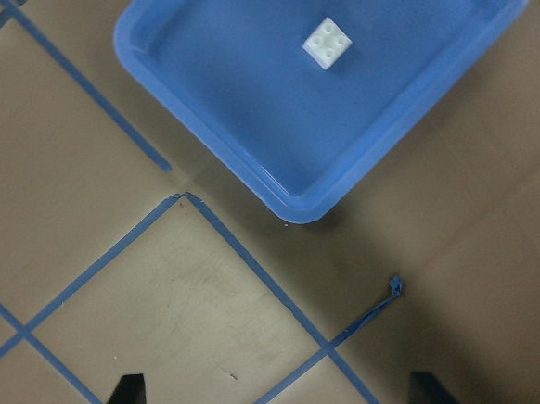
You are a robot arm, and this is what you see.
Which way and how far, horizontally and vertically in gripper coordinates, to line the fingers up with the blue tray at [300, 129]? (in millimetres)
right: 45 millimeters, up: 126 millimeters
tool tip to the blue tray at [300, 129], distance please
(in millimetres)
approx. 332 millimeters
